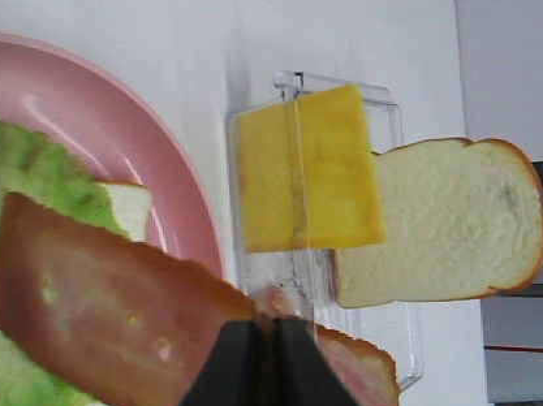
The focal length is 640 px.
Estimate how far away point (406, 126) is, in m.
0.576
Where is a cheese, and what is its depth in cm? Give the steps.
Position in the image: (306, 162)
Endpoints: (293, 100), (316, 247)
Size in pixels = √((316 − 293)² + (247 − 100)²) = 149 px
Physical size ≈ 7.7 cm
Distance from the camera = focal length × physical size / size in pixels = 640 × 7.7 / 149 = 33.1 cm
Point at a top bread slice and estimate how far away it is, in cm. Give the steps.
Position in the image: (462, 199)
Endpoints: (432, 141), (444, 299)
Size in pixels = √((444 − 432)² + (299 − 141)²) = 158 px
Physical size ≈ 10.0 cm
Distance from the camera = focal length × physical size / size in pixels = 640 × 10.0 / 158 = 40.5 cm
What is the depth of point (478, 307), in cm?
70.1
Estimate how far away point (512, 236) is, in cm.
38.8
